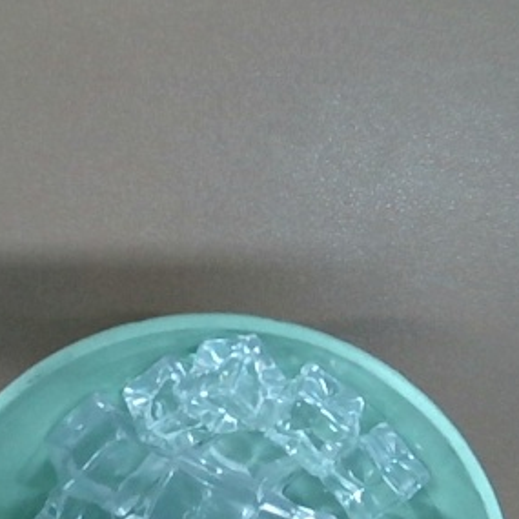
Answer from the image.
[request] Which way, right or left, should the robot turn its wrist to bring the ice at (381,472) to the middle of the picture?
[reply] Right.
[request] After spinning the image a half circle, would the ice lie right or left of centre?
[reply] Left.
